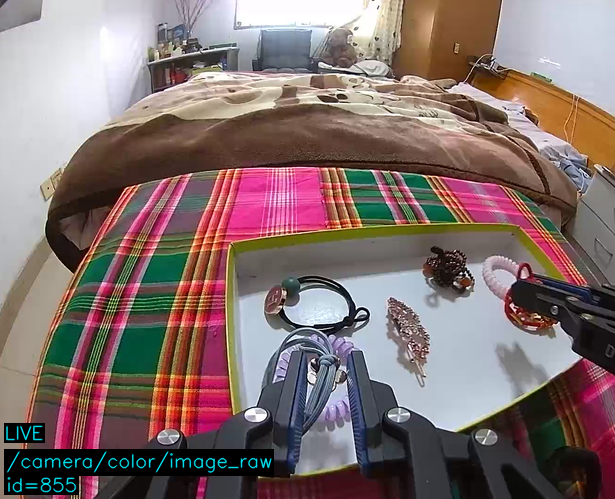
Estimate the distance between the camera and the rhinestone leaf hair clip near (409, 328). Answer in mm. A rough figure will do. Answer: 177 mm.
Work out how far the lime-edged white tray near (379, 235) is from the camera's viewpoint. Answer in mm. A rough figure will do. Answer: 217 mm.
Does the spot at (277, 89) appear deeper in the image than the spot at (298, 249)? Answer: Yep.
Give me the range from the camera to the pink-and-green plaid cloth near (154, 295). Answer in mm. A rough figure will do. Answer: 197 mm.
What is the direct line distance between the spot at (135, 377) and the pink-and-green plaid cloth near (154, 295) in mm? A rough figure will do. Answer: 69 mm.
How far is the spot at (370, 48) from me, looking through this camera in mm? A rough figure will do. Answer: 2180 mm.
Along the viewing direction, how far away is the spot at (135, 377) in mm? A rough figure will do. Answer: 145 mm.
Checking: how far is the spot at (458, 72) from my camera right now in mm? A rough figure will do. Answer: 1678 mm.
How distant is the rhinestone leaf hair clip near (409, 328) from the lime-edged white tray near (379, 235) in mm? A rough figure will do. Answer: 76 mm.
